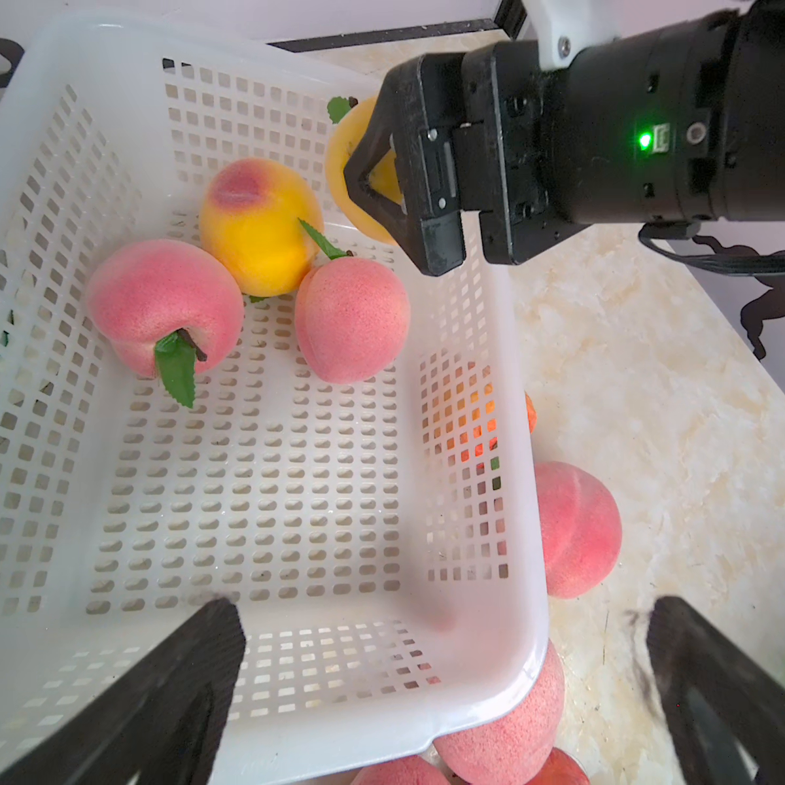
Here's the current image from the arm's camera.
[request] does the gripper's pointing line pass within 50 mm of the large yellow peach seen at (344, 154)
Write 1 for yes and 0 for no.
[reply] 0
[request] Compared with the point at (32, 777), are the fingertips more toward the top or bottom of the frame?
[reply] Top
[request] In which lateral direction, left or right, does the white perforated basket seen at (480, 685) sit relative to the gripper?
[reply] Right
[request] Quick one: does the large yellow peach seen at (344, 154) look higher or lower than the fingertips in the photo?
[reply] Higher
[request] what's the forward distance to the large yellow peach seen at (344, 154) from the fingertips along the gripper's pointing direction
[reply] 170 mm
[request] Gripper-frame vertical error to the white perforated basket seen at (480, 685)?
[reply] Down 110 mm
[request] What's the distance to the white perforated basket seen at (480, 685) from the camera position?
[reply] 191 mm
